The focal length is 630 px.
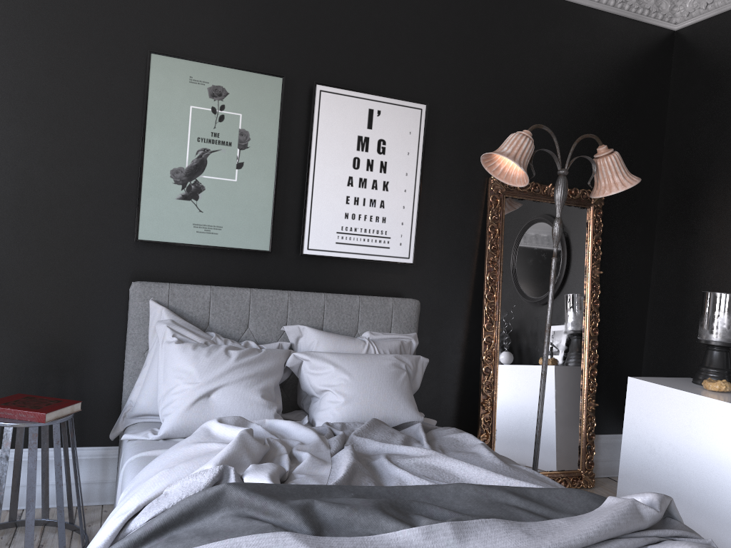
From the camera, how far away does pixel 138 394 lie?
11.1 ft

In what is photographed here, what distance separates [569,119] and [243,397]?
10.3ft

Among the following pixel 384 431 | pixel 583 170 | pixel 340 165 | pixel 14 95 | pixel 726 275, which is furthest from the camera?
pixel 583 170

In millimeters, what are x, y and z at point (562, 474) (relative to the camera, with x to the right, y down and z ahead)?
(1420, 1349, 4553)

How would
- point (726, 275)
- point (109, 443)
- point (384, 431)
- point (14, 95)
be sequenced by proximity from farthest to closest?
point (726, 275), point (109, 443), point (14, 95), point (384, 431)

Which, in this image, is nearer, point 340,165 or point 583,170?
point 340,165

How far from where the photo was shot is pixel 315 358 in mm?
3479

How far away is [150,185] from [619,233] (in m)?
3.43

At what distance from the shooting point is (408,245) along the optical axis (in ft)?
13.8

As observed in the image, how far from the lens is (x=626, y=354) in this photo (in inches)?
196

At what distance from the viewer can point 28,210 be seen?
3435 mm

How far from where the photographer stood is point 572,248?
4658 millimetres

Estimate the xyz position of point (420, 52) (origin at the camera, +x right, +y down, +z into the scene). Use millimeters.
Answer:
(367, -1554, 4199)

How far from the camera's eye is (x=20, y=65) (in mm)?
3380

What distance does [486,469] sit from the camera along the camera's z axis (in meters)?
2.51

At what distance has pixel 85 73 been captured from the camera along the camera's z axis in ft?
11.5

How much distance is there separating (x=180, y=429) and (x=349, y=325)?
4.27ft

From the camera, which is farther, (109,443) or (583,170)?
(583,170)

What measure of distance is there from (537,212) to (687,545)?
9.71ft

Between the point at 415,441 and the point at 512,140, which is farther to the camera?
the point at 512,140

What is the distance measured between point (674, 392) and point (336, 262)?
2.27 m

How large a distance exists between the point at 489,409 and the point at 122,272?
253 cm

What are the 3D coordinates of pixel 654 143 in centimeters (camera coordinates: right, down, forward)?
(227, -112, 495)
